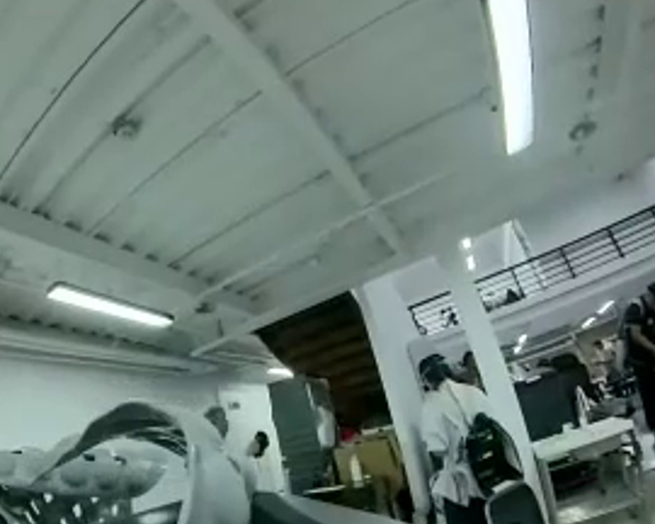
Which is farther from the spot the photo was taken from, pixel (292, 25) or pixel (508, 204)?
Answer: Pixel (508, 204)
How far from pixel (1, 340) is pixel (551, 420)?
Answer: 4.55 m
Distance, pixel (200, 120) to pixel (292, 25)?
Answer: 0.66 m
How far do you reckon pixel (178, 83) is from pixel (209, 367)?
Answer: 3.81 m
Is it the case that pixel (551, 420) lies farther from the camera than pixel (209, 367)?
Answer: No
